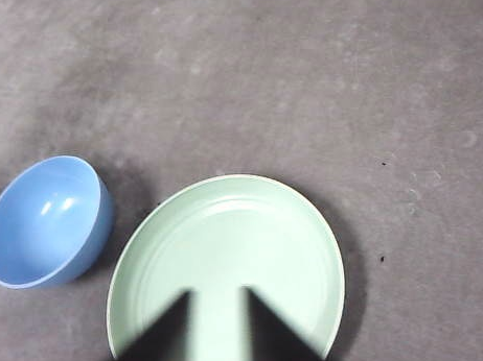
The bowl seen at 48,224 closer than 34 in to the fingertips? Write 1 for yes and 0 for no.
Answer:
1
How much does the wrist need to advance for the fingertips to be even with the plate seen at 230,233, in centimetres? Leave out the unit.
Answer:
27
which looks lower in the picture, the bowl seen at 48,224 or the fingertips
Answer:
the fingertips
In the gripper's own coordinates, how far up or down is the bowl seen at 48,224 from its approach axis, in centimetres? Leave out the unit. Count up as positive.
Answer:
-14
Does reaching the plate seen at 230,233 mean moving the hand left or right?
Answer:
right
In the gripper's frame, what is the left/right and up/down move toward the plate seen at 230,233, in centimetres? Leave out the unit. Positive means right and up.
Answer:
1, -11
